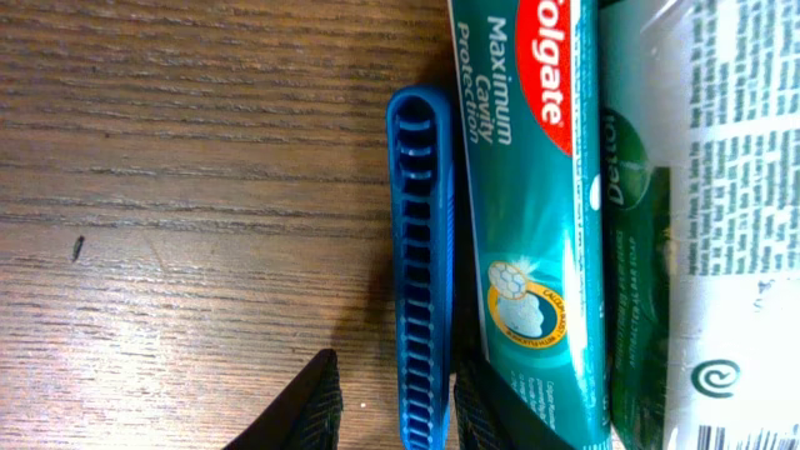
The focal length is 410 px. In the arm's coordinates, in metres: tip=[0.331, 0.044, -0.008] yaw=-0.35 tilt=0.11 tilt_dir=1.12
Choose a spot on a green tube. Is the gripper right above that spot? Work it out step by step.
Green tube: at (523, 41)
Spot straight below the gripper: (396, 369)
Gap right in the image ≈ 0.016 m
Gap up in the image ≈ 0.069 m
Image right, in the arm's axes = (cos(yaw), sin(yaw)) = (cos(-0.35), sin(-0.35)) = (0.939, -0.343)
Image up, in the arm's axes = (-sin(yaw), cos(yaw)) = (0.343, 0.939)
Move = gap right · image right + gap up · image up = 0.016 · (0.939, -0.343) + 0.069 · (0.343, 0.939) = (0.039, 0.059) m
Goal = tip + move = (0.331, 0.044) + (0.039, 0.059) = (0.370, 0.103) m
Distance to move = √(0.039² + 0.059²) = 0.071 m
Lined up (within 0.02 m)? 0.071 ≥ 0.02, so no
